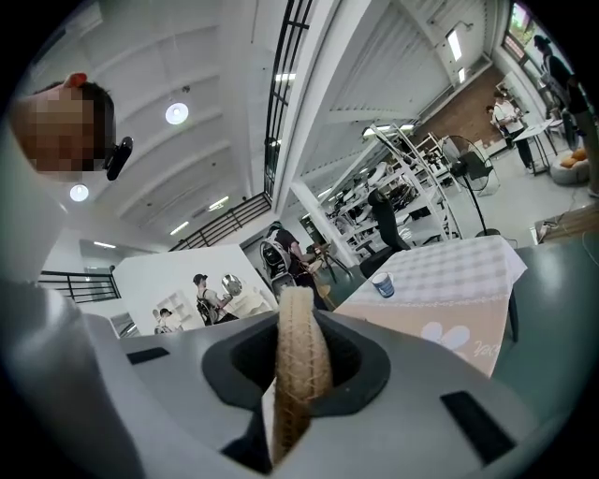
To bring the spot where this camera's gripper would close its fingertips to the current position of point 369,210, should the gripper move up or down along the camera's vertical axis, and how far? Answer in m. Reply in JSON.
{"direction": "up", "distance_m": 0.584}

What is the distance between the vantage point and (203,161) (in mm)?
4670

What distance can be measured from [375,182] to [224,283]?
3677 mm

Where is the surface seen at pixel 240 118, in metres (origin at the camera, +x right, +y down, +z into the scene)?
(-1.859, -3.801, 3.346)

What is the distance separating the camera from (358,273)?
2593mm

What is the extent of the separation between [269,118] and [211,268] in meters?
3.729

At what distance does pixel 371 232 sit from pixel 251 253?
456.9 cm

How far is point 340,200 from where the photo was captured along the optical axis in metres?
2.488

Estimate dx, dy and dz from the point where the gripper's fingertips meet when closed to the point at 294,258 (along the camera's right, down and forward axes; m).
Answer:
(-0.062, 0.137, 1.467)

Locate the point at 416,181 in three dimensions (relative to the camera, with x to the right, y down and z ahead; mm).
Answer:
(1186, -620, 1141)

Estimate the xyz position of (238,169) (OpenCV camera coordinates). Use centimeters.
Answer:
(-311.6, -360.4, 631.9)

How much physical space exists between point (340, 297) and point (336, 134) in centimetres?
332.8

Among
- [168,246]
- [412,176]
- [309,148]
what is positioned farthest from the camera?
[168,246]

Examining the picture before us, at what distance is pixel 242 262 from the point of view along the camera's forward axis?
3450 millimetres

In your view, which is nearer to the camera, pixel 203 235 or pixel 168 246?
pixel 203 235

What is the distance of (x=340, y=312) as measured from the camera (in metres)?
0.677

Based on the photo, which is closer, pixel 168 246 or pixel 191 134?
pixel 191 134

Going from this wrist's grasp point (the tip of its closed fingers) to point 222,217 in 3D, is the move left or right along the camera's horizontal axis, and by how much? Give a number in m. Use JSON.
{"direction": "left", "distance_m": 2.951}

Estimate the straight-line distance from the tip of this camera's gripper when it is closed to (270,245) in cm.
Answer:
152.2

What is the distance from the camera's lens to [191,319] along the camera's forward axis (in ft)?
8.730

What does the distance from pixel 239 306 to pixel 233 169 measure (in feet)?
20.874

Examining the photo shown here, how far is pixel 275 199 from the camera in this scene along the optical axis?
434.4cm

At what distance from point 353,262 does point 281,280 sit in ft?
6.575

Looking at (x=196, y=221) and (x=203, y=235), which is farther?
(x=196, y=221)

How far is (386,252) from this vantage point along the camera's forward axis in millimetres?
1197

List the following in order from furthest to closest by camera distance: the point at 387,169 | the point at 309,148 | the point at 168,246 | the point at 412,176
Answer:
the point at 168,246 → the point at 309,148 → the point at 387,169 → the point at 412,176

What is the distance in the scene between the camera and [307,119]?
5.258 ft
